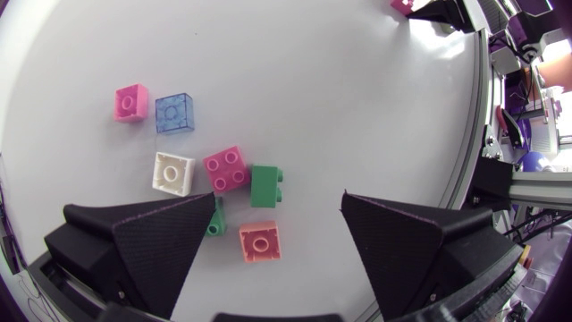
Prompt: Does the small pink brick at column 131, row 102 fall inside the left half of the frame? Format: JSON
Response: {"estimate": "yes"}

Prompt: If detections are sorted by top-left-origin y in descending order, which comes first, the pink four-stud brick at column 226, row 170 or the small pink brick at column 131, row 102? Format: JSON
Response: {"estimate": "the pink four-stud brick"}

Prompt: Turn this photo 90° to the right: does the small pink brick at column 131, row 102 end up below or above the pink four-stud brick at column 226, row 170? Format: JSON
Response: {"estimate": "above"}

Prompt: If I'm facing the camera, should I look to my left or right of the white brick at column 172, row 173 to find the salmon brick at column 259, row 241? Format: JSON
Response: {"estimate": "left"}

